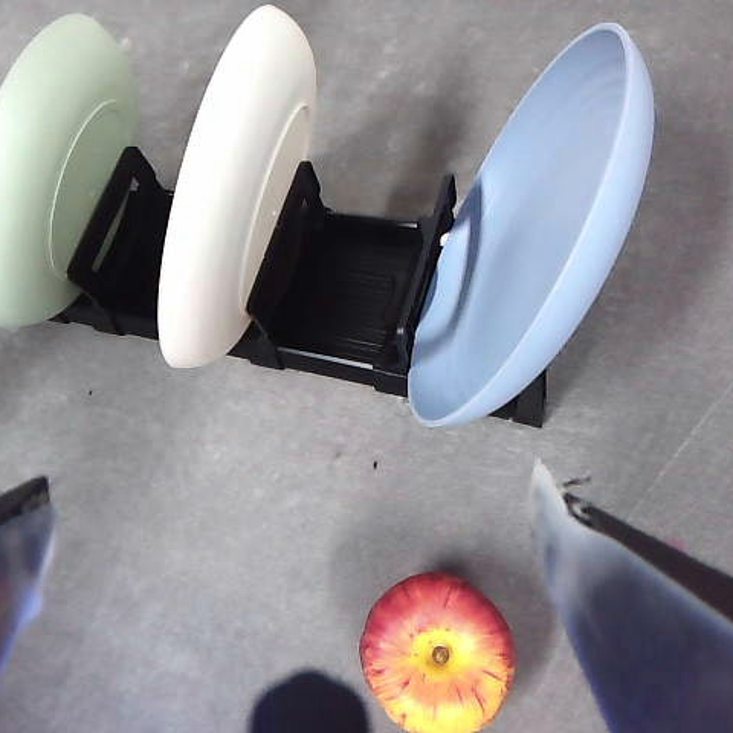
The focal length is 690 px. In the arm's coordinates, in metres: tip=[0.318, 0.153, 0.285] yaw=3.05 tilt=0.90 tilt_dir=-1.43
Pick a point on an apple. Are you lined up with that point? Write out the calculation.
Apple: at (437, 655)
Spot straight below the gripper: (422, 633)
Error right in the image ≈ 0.006 m
Error up in the image ≈ -0.009 m
Image right, in the arm's axes = (cos(yaw), sin(yaw)) = (cos(3.05), sin(3.05)) = (-0.996, 0.091)
Image up, in the arm's axes = (-sin(yaw), cos(yaw)) = (-0.091, -0.996)
Move = error right * image right + error up * image up = 0.006 * (-0.996, 0.091) + (-0.009) * (-0.091, -0.996) = (-0.005, 0.010) m
New position = tip + move = (0.318, 0.153) + (-0.005, 0.010) = (0.313, 0.163) m
Distance to move = sqrt((-0.005)^2 + 0.010^2) = 0.011 m
Lined up (within 0.02 m)? 0.011 < 0.02, so yes
